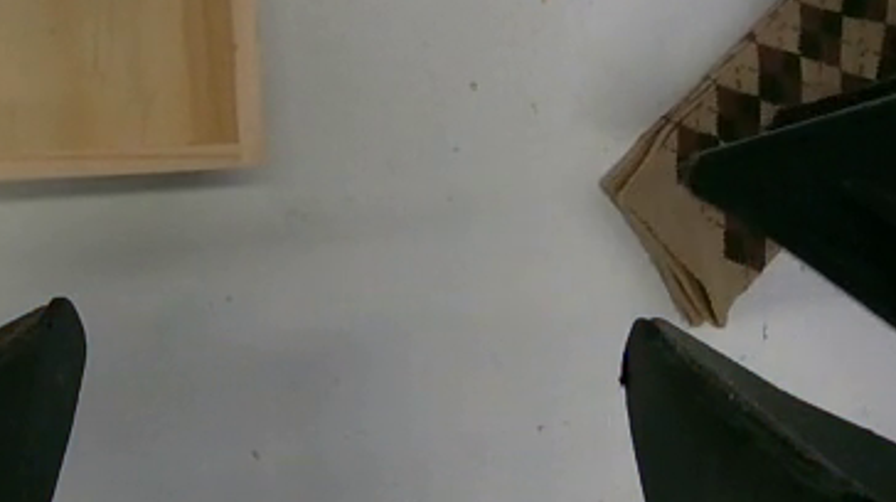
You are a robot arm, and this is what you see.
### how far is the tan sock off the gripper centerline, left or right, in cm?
right by 21 cm

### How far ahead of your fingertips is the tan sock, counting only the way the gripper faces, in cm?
about 25 cm

